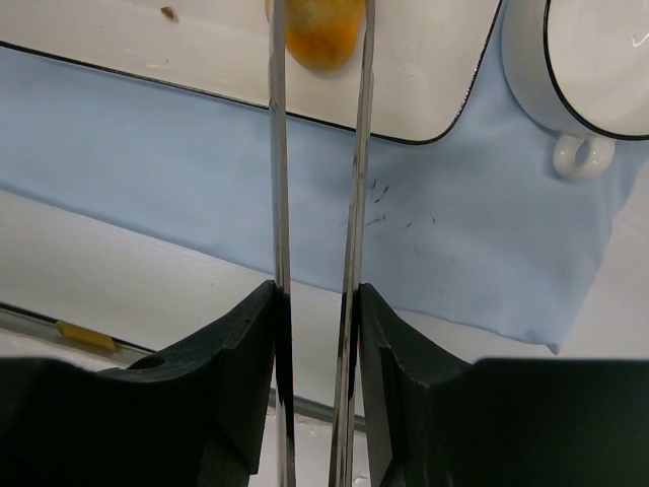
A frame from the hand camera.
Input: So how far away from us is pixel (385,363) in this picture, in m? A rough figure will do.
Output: 0.08 m
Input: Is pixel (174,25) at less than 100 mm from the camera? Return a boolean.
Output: false
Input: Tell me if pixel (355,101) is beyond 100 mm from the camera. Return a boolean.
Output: true
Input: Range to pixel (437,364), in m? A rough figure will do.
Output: 0.07 m
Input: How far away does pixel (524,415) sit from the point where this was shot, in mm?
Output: 31 mm
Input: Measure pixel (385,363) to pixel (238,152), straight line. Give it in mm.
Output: 175 mm
